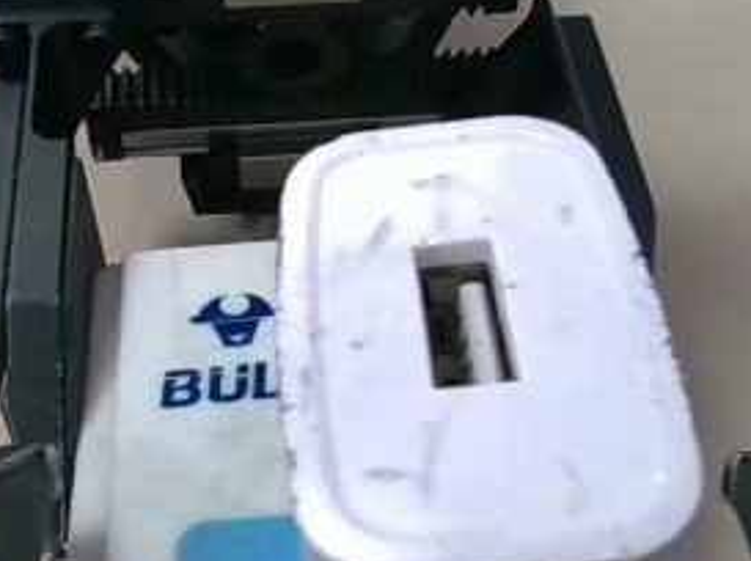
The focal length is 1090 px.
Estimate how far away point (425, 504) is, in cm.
7.2
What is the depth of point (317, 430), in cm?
7.7
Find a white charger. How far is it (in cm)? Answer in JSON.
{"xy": [488, 424], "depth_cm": 7.6}
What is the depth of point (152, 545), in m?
0.119
